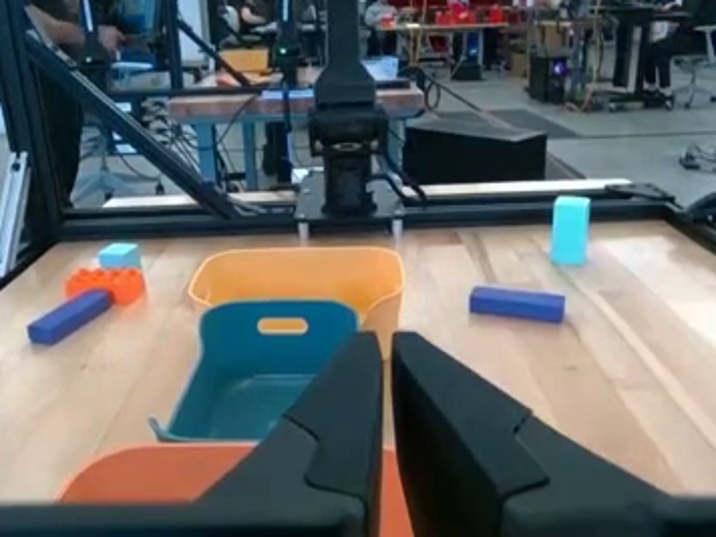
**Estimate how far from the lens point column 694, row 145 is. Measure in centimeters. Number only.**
446.0

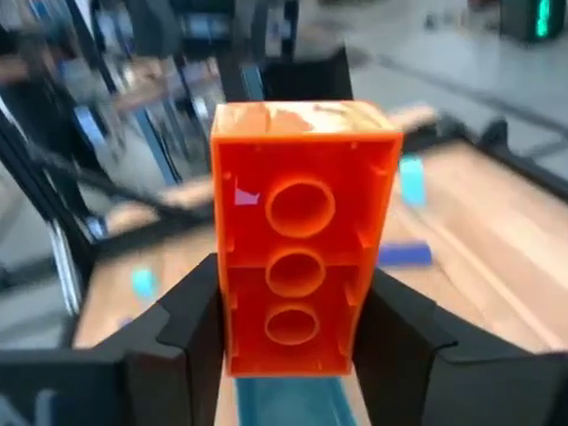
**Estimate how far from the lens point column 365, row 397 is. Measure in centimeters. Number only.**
8.4

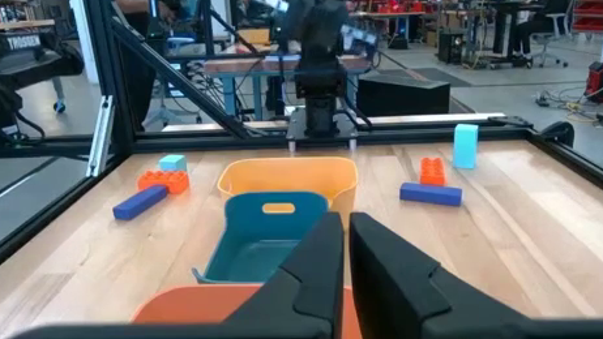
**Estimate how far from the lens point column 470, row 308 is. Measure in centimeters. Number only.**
6.1

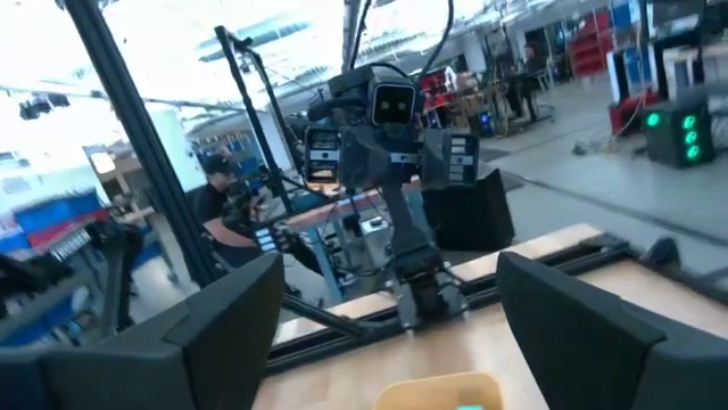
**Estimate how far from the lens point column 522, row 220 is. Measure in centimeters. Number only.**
290.5

